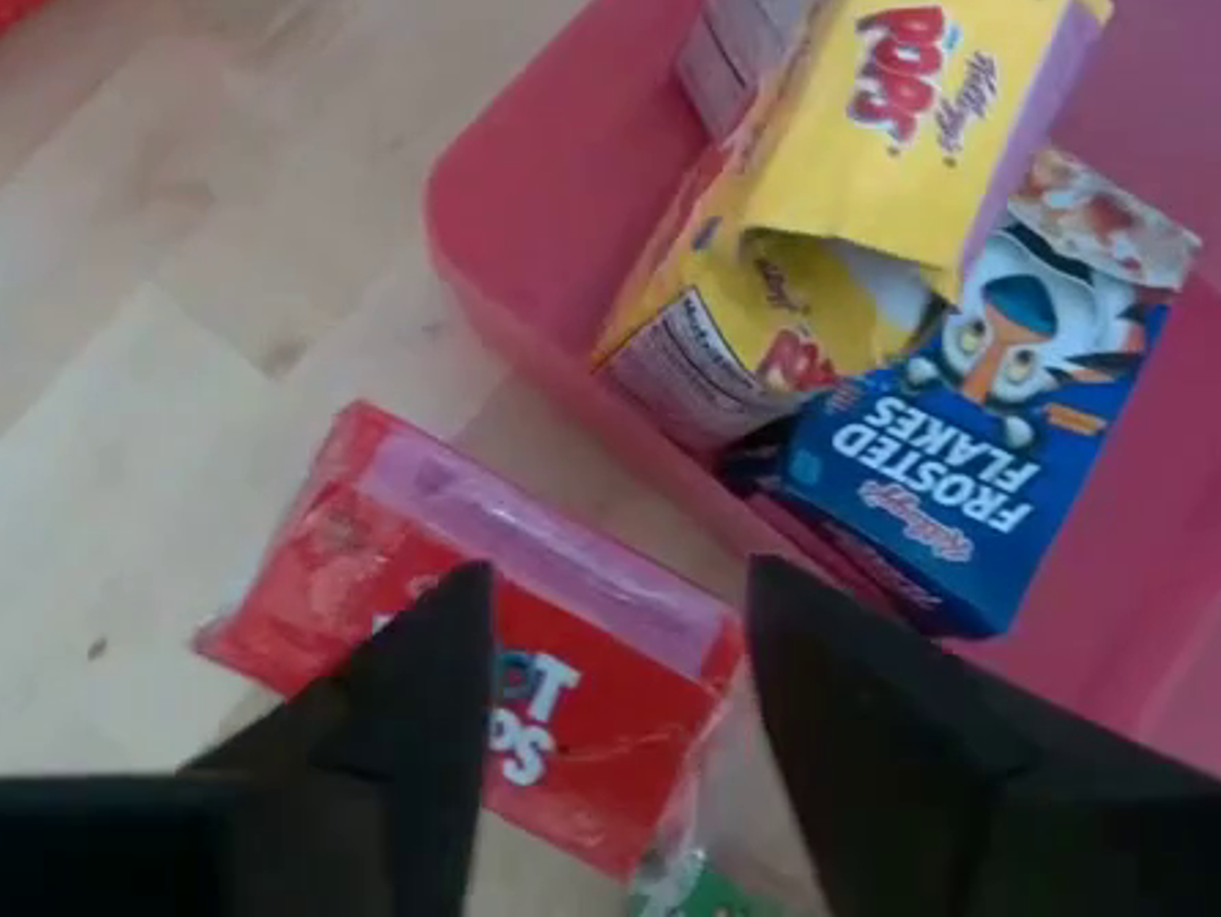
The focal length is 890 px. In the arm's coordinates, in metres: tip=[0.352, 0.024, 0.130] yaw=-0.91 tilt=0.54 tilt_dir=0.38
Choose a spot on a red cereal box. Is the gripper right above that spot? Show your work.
Red cereal box: pixel (368, 567)
Going straight down, the gripper lands at: (592, 588)
Error right in the picture ~ -0.031 m
Error up in the picture ~ 0.003 m
Picture right, in the arm's axes = (cos(yaw), sin(yaw)) = (cos(-0.91), sin(-0.91)) = (0.614, -0.790)
Picture up, in the arm's axes = (-sin(yaw), cos(yaw)) = (0.790, 0.614)
Move = error right * picture right + error up * picture up = -0.031 * (0.614, -0.790) + 0.003 * (0.790, 0.614) = (-0.017, 0.026) m
Target = tip + move = (0.352, 0.024) + (-0.017, 0.026) = (0.335, 0.050) m
Distance to move = sqrt((-0.017)**2 + 0.026**2) = 0.031 m
Lined up (within 0.02 m)? 0.031 >= 0.02, so no
